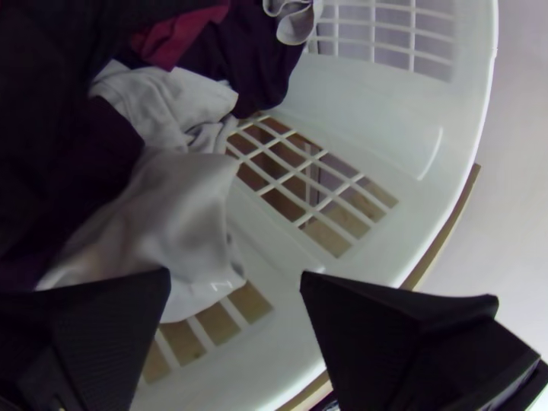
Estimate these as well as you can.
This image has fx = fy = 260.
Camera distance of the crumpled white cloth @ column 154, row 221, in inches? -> 4.1 inches
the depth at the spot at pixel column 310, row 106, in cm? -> 26.8 centimeters
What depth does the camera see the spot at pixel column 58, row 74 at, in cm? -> 8.0 centimeters
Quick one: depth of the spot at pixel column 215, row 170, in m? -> 0.121 meters
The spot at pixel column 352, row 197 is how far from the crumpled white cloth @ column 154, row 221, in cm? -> 14.0 centimeters
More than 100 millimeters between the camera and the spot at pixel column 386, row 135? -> yes
